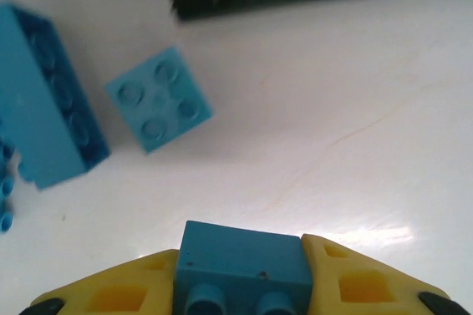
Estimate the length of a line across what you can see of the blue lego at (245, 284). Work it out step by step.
Real span: about 2.9 cm
Opposite edges: (175, 279), (311, 289)
Span in pixels = sqrt((311 - 175)^2 + (289 - 279)^2) = 136 px
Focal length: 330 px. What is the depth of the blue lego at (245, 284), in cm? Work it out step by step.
Depth = focal length * real span / span in pixels = 330 * 2.9 / 136 = 7.0 cm
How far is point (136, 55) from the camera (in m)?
0.142
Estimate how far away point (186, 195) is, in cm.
15.4
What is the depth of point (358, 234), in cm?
16.5
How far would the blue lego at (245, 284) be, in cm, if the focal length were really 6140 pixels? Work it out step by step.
Depth = focal length * real span / span in pixels = 6140 * 2.9 / 136 = 130.9 cm
